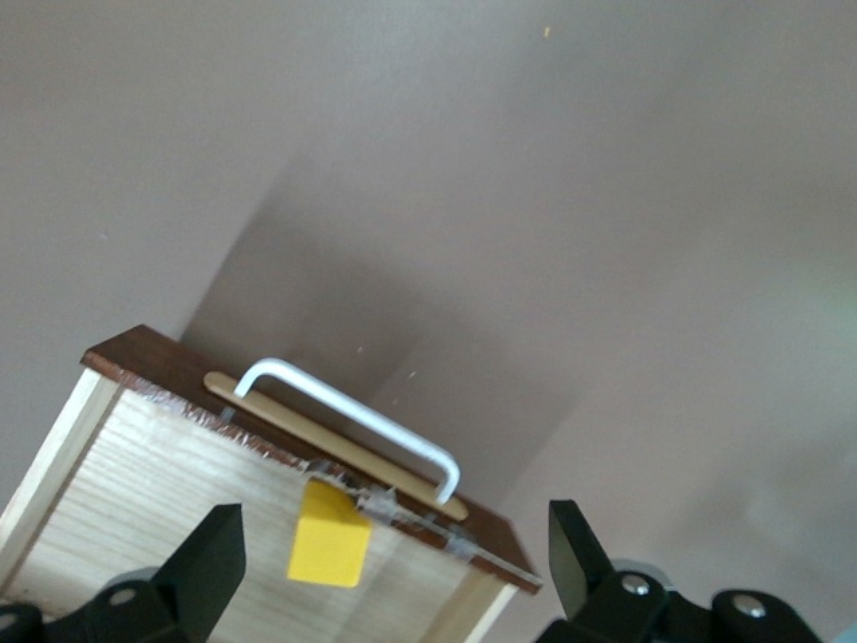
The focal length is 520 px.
Q: If a spotlight crossed the photo starting at the left edge, would it light the drawer located at x=146, y=497 after or before lighting the centre?
A: Before
Q: If the drawer located at x=146, y=497 were pushed sideways toward the image's nearest edge, would it go left or right?
A: Left
